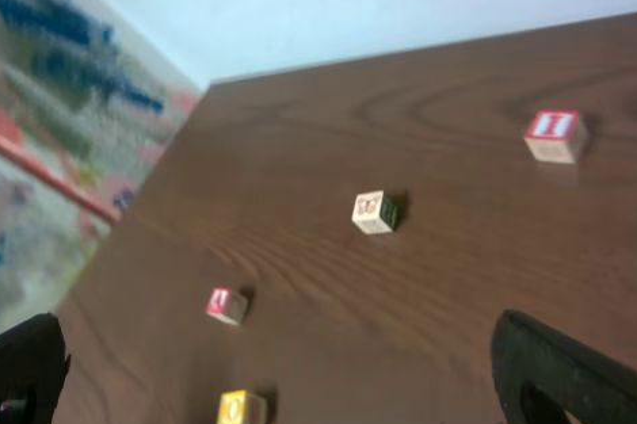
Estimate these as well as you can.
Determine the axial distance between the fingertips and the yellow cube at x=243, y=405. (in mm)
Looks like 197 mm.
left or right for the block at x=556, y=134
right
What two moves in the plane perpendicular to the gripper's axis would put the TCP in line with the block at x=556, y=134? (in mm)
It's 214 mm to the right and 30 mm down in the gripper's frame.
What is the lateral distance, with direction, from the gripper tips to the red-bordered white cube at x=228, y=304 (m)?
My estimate is 0.049 m to the left.
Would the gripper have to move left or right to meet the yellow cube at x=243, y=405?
The yellow cube at x=243, y=405? left.
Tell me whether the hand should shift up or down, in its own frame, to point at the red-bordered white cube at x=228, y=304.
You'd move down.
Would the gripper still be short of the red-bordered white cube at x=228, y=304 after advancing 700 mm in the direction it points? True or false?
False
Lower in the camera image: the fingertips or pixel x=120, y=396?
Pixel x=120, y=396 is lower in the camera image.
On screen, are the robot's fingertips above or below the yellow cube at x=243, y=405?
The robot's fingertips appear above the yellow cube at x=243, y=405 in the photo.
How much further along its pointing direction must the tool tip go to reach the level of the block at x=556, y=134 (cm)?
Estimated 24.7 cm.
